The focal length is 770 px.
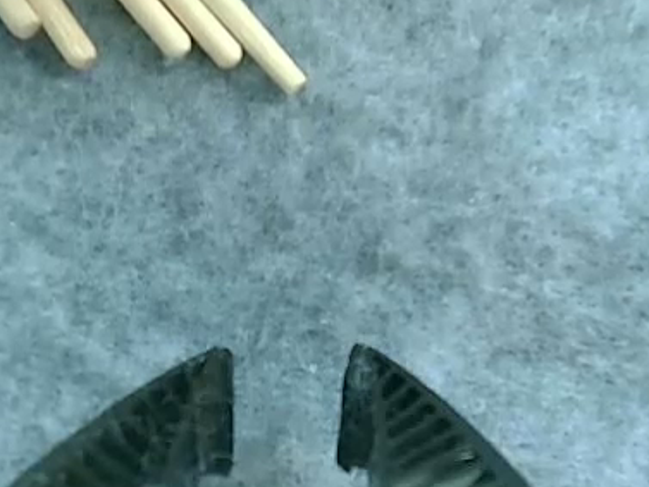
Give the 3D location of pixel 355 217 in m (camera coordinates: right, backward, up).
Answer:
(0.006, -0.142, 0.005)

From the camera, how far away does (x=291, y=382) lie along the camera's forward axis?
0.137 metres

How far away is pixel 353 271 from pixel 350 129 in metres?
0.026

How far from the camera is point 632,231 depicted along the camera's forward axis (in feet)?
0.477

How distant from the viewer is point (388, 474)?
0.100 m

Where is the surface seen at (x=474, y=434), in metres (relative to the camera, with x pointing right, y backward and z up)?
(0.020, -0.107, -0.026)

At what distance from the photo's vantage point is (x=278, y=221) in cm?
14.0

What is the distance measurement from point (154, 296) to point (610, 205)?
0.085 metres

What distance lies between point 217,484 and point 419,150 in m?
0.070

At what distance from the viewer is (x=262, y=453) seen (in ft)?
0.445

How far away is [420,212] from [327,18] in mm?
41

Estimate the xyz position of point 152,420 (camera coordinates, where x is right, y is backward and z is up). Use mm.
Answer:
(-23, -102, -23)

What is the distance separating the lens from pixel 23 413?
13.2cm

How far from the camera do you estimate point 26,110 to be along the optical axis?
0.456 ft

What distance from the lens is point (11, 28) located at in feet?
0.447

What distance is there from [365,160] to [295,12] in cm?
3.2

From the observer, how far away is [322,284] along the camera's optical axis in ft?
0.458

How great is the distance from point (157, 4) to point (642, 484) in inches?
4.83
